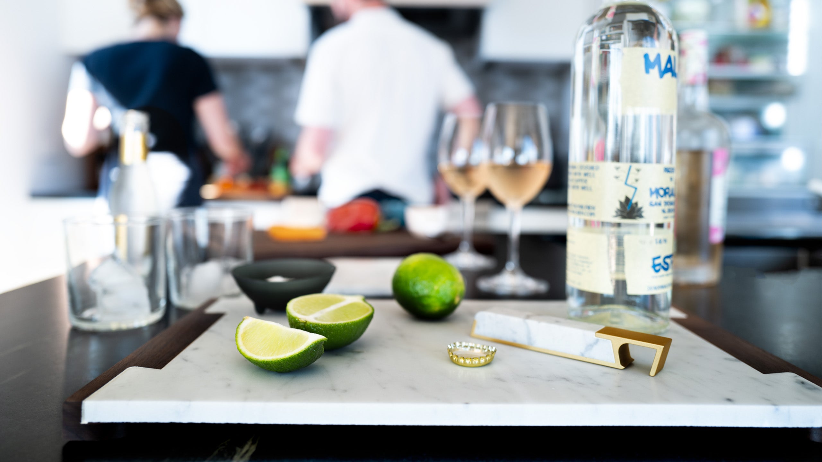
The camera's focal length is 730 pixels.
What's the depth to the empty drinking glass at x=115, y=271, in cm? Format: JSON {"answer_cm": 59.7}
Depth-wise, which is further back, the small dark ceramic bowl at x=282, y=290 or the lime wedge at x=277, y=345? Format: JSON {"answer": "small dark ceramic bowl"}
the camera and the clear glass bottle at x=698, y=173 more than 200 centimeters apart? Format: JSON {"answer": false}
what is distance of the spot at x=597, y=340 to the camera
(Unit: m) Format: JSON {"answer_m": 0.479}
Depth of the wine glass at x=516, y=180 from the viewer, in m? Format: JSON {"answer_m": 0.830}
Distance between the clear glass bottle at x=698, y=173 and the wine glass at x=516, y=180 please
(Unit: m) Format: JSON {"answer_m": 0.194}
